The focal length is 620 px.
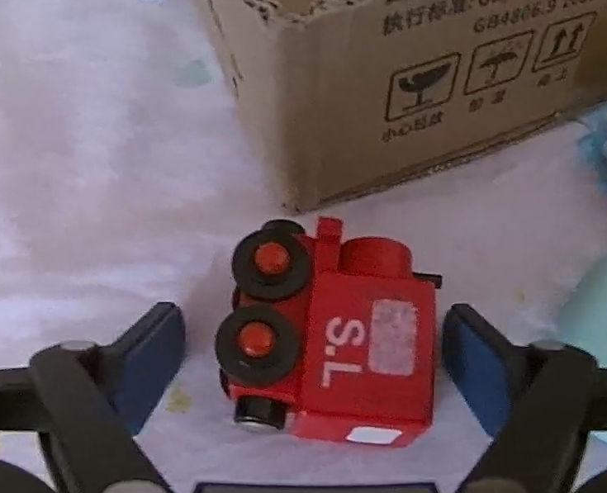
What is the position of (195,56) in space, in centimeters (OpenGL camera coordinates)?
(-3.9, 6.8, -21.1)

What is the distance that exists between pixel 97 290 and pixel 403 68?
10.1 centimetres

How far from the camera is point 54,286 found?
6.52 inches

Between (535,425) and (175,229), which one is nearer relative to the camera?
(535,425)

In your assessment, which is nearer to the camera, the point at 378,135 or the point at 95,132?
the point at 378,135

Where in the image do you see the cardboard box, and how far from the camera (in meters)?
(488, 54), 0.146 meters

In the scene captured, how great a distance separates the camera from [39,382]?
8.7 centimetres

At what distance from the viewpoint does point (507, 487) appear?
64 mm

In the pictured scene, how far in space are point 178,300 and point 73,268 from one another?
3.3cm

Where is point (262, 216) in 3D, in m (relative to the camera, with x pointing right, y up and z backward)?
(-0.012, 0.009, -0.178)

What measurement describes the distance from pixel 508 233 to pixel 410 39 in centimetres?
7.3

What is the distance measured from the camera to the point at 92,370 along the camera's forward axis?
3.95 inches

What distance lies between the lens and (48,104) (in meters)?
0.198

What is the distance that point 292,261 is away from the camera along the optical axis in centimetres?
14.2

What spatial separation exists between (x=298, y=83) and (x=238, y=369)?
0.207 ft

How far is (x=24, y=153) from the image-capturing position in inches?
7.41

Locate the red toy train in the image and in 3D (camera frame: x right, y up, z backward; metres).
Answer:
[335, 343], at (0.007, -0.021, -0.135)

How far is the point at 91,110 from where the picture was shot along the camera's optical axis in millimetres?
198

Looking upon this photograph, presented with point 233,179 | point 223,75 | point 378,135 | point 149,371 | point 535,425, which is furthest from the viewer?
point 223,75
